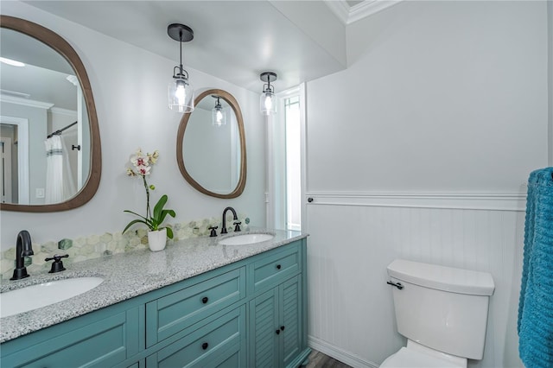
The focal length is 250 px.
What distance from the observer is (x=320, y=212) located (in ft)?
6.56

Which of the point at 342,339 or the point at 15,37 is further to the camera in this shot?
the point at 342,339

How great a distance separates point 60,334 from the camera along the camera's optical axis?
75cm

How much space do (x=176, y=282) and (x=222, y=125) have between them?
52.7 inches

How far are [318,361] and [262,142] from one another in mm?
1856

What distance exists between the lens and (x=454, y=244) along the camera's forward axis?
1443 millimetres

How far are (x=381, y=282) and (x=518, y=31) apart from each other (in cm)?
159

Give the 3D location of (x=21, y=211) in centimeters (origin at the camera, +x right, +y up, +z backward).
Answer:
(-111, -12, -109)

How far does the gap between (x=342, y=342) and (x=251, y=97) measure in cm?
214

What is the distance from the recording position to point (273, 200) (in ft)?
7.88

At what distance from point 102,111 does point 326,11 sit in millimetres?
1493

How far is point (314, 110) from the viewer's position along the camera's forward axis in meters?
2.03

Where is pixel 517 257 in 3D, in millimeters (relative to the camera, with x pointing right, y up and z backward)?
(1231, -378, -1279)

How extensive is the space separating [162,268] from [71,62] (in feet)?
3.65

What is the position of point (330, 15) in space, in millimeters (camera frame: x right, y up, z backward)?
(363, 1135, -1682)

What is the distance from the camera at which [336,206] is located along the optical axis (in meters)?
1.91

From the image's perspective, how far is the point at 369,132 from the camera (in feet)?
5.77

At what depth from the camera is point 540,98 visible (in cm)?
124

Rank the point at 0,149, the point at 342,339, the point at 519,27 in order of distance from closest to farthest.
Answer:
the point at 0,149 → the point at 519,27 → the point at 342,339

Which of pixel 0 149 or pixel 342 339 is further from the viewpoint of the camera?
pixel 342 339

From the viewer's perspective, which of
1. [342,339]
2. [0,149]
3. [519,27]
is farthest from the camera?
[342,339]

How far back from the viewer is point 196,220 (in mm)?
1824
